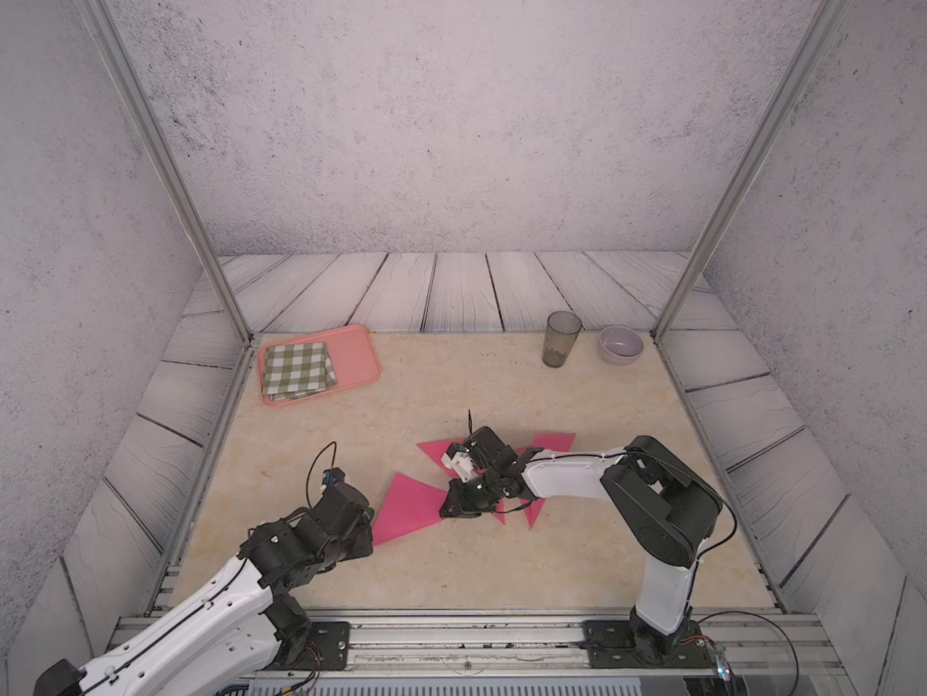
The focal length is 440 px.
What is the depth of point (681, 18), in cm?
74.1
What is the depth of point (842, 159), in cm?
71.7
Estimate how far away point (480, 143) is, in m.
0.894
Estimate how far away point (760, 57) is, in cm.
77.7
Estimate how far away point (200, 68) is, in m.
0.789
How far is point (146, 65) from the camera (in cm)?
78.3
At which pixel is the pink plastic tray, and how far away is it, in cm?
(354, 350), 120.6 cm
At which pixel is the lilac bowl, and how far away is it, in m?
(618, 344), 1.165 m
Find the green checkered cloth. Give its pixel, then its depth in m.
(290, 372), 1.139 m
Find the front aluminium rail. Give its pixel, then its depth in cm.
(381, 645), 75.8 cm
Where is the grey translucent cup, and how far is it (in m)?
(562, 331), 1.070 m
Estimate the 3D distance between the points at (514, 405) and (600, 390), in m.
0.233
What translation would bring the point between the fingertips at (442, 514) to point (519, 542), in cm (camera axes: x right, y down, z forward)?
15.1, 4.2, -3.4
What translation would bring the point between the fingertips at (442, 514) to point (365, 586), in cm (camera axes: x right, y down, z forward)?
-14.7, 10.5, -8.5
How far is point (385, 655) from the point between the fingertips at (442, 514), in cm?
26.4
